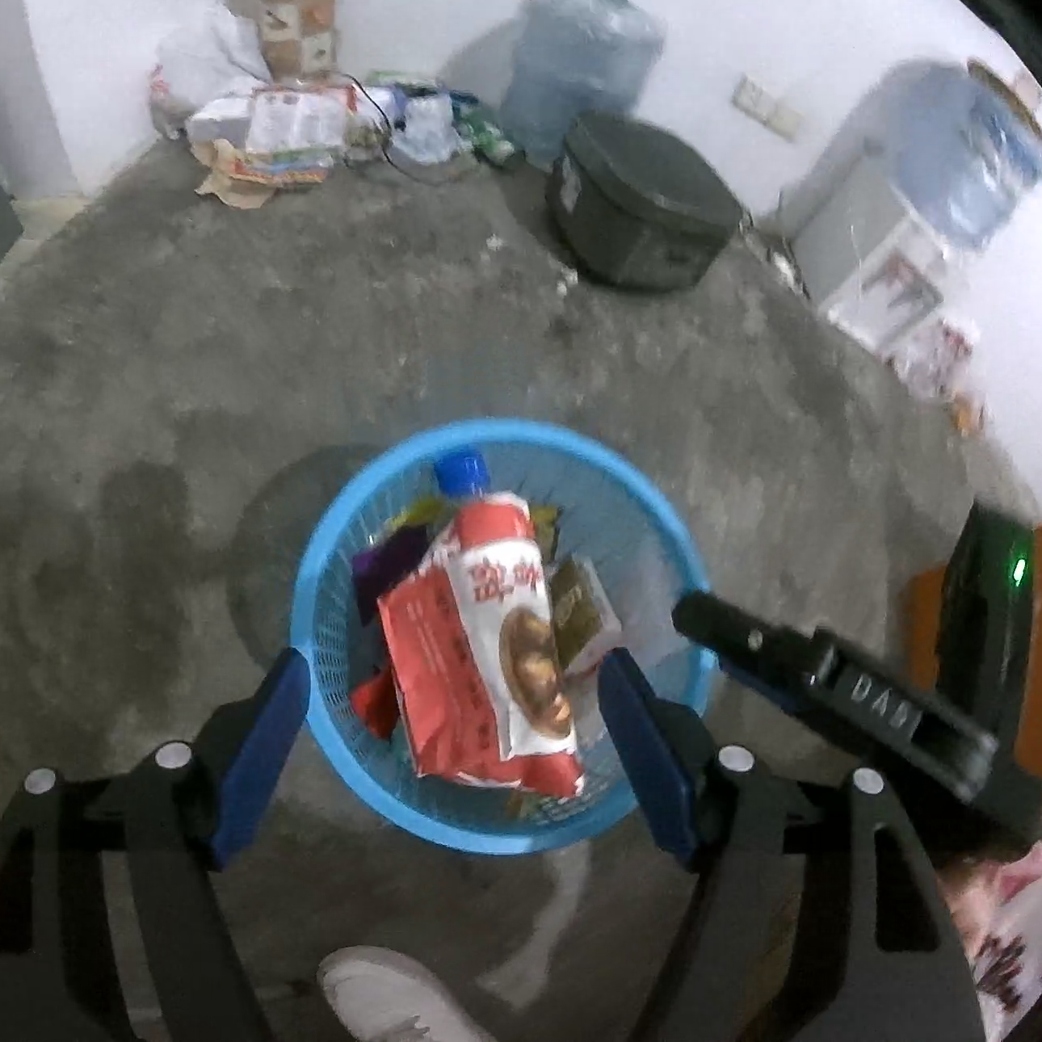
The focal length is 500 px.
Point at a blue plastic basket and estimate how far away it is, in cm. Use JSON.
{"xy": [318, 574], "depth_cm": 25.9}
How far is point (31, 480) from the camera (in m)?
0.445
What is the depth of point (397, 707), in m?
0.300
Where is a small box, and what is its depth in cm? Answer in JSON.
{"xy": [581, 614], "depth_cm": 32.4}
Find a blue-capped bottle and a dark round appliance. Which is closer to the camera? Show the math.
Blue-capped bottle: at (462, 469), depth ≈ 29.0 cm
Dark round appliance: at (641, 203), depth ≈ 48.0 cm
Compare the depths: 29.0 < 48.0
Closer: blue-capped bottle
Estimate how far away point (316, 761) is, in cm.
42.0
